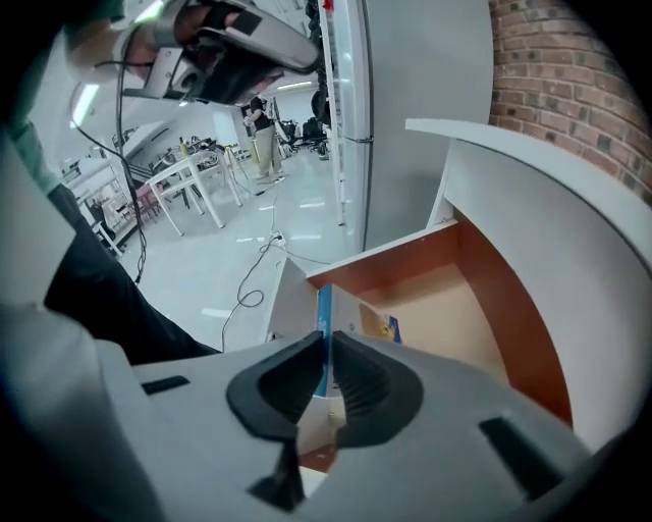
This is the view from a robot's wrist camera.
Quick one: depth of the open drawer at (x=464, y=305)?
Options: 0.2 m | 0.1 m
0.2 m
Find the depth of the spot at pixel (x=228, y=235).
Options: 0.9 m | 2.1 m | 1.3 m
1.3 m
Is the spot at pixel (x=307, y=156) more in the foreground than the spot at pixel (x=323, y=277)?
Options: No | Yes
No
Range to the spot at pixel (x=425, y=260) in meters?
0.2 m
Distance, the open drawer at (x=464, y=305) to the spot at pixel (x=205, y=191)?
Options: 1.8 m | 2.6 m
1.8 m
